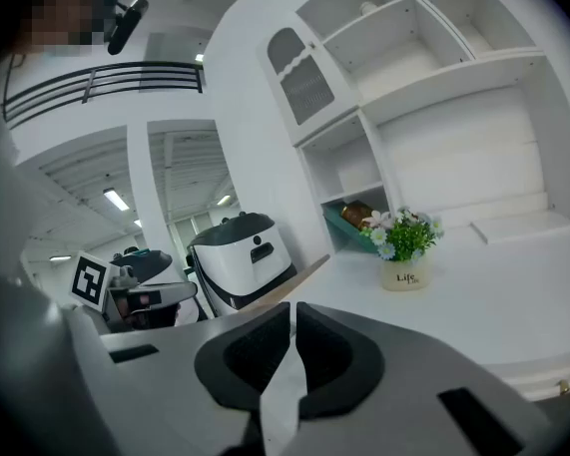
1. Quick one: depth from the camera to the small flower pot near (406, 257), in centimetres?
24.9
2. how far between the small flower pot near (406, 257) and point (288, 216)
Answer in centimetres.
88.5
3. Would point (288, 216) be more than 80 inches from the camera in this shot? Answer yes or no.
No
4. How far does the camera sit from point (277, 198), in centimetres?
113.7
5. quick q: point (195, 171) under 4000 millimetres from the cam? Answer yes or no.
Yes
